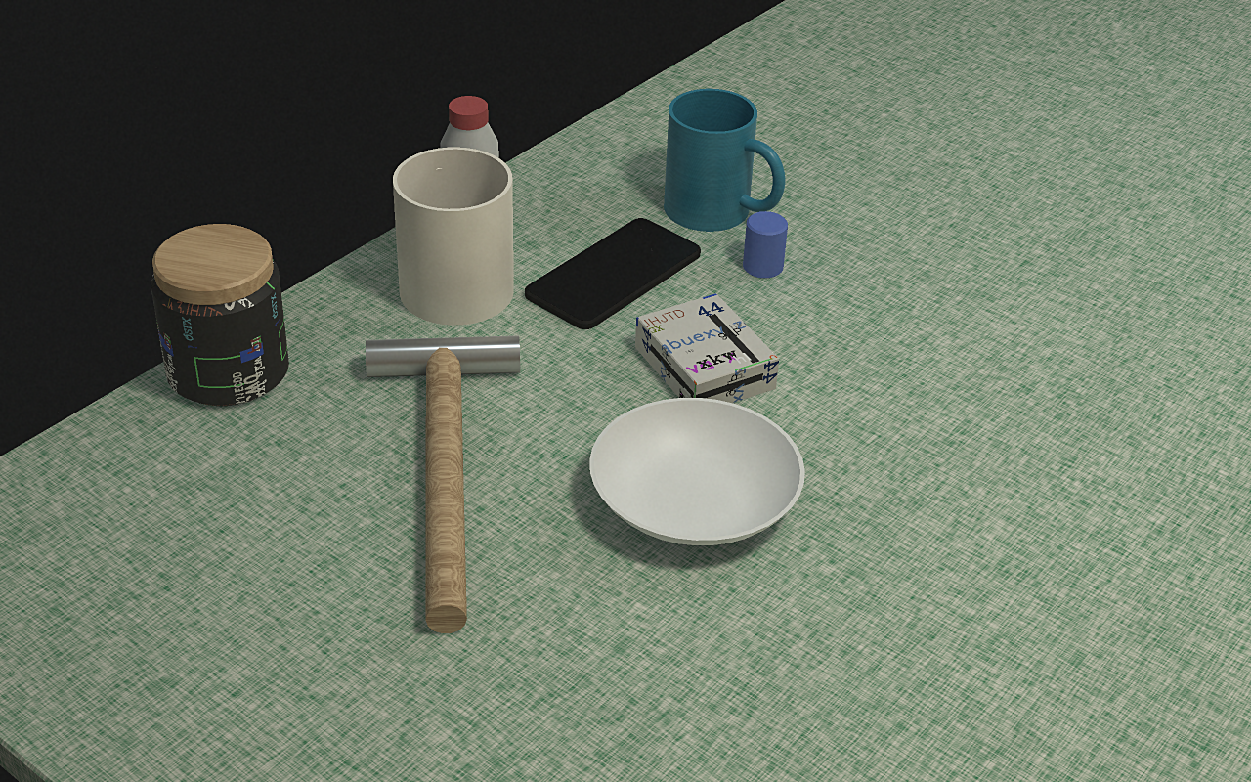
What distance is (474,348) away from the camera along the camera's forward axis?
50.29 inches

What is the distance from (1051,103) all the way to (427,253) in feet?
2.119

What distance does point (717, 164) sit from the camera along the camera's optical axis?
1.408 meters

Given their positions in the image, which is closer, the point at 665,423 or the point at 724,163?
the point at 665,423

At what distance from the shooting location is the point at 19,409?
232.9 centimetres

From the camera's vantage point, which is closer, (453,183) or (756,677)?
(756,677)

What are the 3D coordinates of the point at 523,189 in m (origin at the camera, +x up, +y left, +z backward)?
(0.169, 0.085, -1.488)

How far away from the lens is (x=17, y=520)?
1161 mm

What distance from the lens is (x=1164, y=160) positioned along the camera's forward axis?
155.5 cm

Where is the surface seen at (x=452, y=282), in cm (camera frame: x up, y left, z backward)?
(8.0, 12.8, -131.4)

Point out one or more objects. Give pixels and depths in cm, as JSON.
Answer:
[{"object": "mug", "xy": [454, 244], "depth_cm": 129.4}]

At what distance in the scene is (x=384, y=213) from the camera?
8.898 feet

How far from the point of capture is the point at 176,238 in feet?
4.054

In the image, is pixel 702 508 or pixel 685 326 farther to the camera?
pixel 685 326

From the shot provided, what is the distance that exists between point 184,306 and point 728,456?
38.3 centimetres

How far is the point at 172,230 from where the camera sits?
2660mm

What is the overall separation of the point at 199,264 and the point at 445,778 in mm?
412

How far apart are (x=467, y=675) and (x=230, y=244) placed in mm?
364
